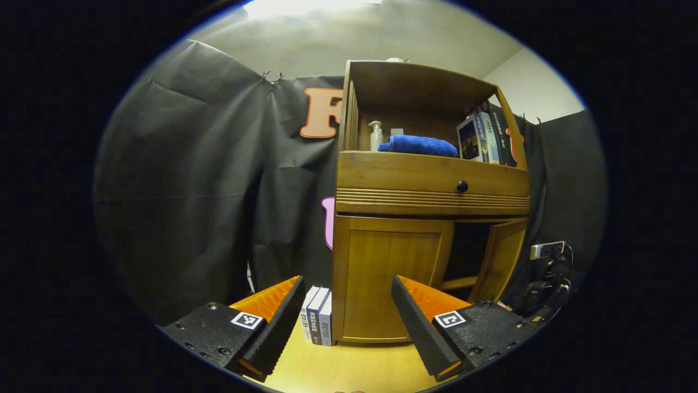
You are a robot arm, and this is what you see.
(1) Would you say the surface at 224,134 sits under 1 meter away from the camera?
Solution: Yes
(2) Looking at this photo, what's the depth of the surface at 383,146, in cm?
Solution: 41.3 centimeters
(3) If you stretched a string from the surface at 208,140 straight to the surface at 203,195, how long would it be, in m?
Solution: 0.210 meters
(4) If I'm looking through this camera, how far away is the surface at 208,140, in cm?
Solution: 41.3 centimeters
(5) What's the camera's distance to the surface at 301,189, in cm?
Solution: 70.4 centimeters
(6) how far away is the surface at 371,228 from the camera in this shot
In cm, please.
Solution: 34.4 centimeters
